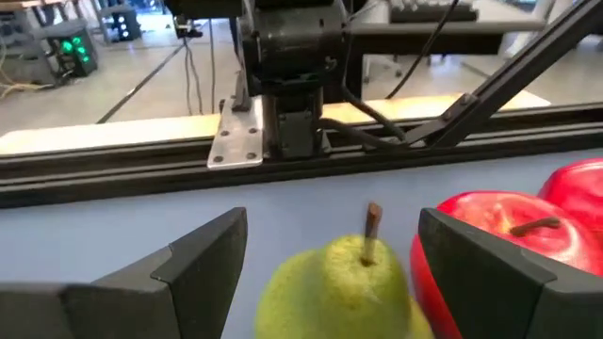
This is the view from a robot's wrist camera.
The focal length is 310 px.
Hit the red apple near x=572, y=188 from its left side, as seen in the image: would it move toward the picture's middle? no
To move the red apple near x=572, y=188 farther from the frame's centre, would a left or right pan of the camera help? left
